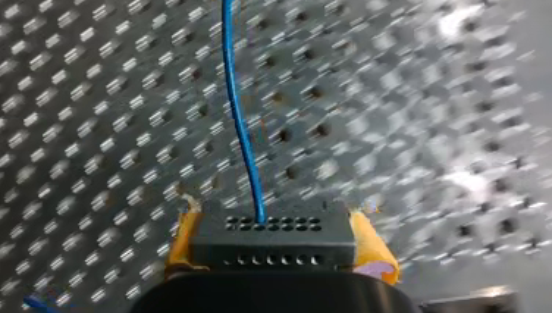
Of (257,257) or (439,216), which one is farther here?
(439,216)

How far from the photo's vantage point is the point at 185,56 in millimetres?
230

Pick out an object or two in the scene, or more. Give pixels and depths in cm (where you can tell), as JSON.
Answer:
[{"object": "blue cable", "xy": [238, 116]}, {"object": "black connector", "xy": [272, 244], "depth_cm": 11.1}]

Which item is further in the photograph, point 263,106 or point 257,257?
point 263,106

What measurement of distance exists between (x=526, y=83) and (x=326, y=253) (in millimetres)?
161

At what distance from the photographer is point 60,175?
23.5 centimetres

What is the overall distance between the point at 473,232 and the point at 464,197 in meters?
0.017

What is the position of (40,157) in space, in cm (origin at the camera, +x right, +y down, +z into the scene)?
(-12.7, 0.1, 23.6)

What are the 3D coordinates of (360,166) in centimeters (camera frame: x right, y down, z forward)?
(4.2, 0.5, 22.1)

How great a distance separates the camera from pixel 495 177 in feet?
0.708

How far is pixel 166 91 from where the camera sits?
23.1 cm

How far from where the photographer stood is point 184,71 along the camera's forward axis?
23.0 centimetres

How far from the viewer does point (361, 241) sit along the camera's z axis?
11.8 centimetres

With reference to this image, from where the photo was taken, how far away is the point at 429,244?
21.8cm

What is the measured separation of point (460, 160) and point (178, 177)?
14.1cm

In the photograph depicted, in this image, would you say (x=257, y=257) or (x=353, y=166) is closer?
(x=257, y=257)

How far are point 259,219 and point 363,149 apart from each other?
0.114 m

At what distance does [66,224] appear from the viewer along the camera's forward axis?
0.767ft
